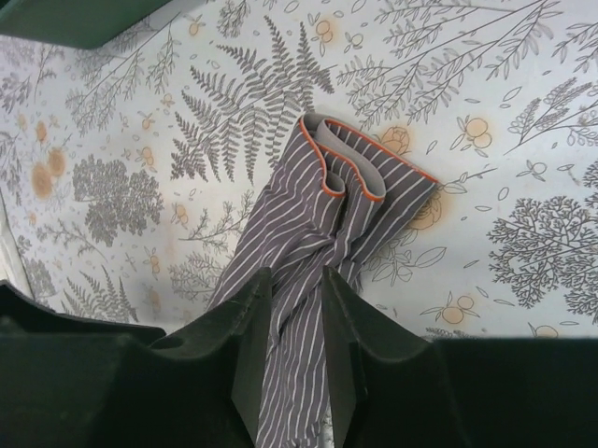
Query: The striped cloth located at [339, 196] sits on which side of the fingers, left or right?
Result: Right, no doubt.
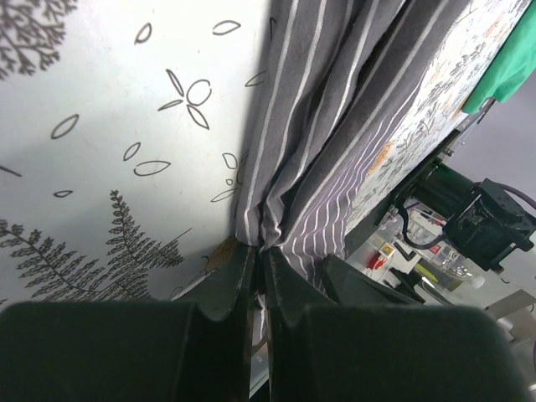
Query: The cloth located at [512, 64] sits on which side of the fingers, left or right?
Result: Right, no doubt.
